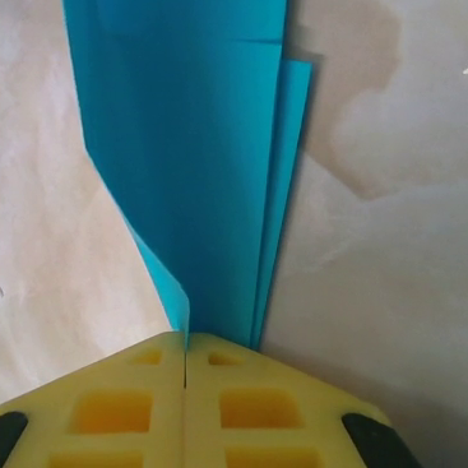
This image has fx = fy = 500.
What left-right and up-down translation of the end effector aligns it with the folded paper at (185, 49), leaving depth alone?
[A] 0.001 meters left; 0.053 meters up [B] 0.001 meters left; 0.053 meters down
[A]
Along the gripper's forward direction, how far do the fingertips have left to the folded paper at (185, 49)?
0.018 meters
